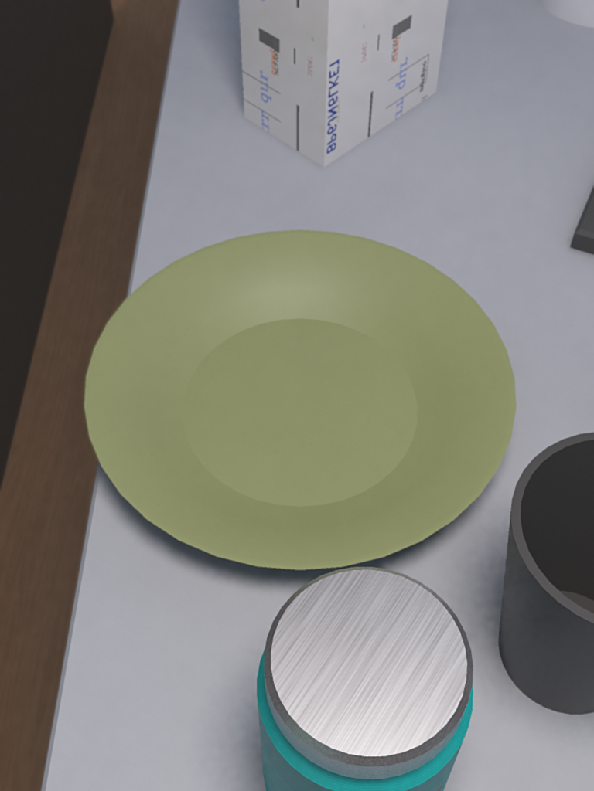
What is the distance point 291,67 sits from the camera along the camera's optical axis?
0.528 m

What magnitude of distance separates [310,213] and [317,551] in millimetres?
217

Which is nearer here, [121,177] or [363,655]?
[363,655]

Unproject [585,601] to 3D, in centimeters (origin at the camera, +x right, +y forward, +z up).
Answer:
(11.4, 39.3, -8.1)

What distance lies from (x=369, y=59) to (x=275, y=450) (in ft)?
0.752

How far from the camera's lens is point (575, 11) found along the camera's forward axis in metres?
0.641

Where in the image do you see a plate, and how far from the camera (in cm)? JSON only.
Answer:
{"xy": [300, 399], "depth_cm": 45.4}

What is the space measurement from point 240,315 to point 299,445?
80mm

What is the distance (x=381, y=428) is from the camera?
1.456 ft

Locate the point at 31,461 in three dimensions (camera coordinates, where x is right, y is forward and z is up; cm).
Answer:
(-37.6, 141.1, -9.4)

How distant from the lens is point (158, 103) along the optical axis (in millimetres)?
1917

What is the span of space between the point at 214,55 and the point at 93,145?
4.202 ft

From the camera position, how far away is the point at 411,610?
28.5 centimetres

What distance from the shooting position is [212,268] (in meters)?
0.483

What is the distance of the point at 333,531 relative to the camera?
0.402 m

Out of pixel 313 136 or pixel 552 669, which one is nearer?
pixel 552 669

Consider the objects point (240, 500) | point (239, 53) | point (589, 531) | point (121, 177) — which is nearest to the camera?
point (589, 531)

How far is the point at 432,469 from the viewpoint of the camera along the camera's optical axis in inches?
16.63
